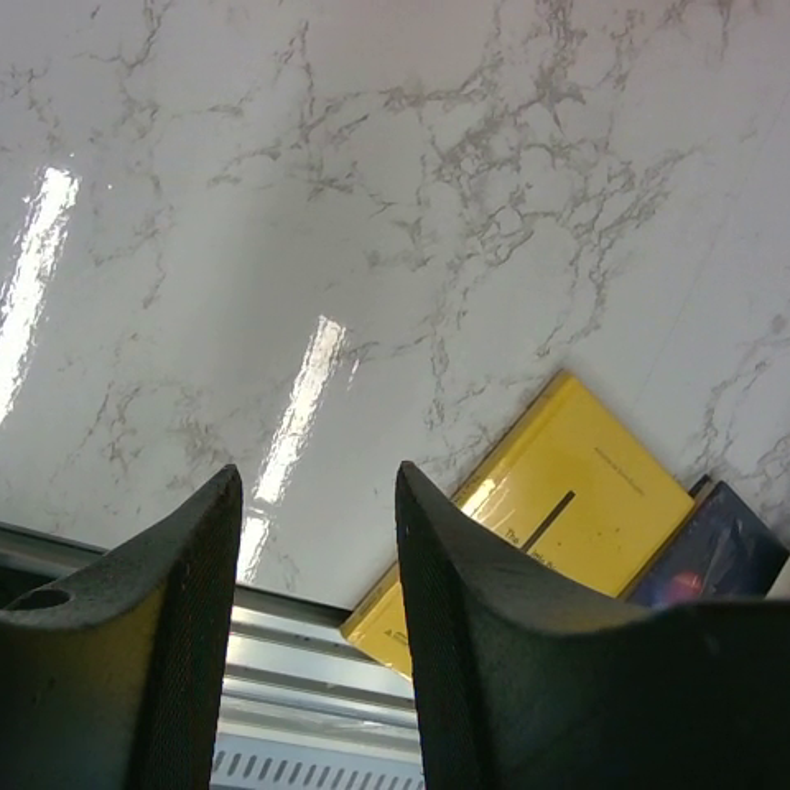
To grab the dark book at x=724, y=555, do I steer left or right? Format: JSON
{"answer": "right"}
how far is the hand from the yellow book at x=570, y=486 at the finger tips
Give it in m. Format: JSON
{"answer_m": 0.31}
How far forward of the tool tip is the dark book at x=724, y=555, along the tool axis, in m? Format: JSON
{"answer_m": 0.12}
